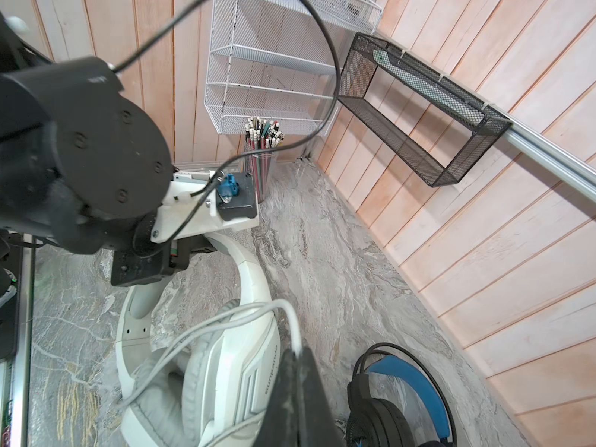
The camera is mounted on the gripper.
camera depth of the surface at (234, 185)	7.5 inches.
the surface at (11, 399) distance to camera	12.0 inches.
Euclidean the surface at (92, 95)–the surface at (234, 185)	3.7 inches.
larger camera distance the surface at (92, 95) or the surface at (588, 17)	The surface at (588, 17).
farther of the surface at (188, 239) and the surface at (149, 27)	The surface at (149, 27).
range to the surface at (410, 250)	26.6 inches.
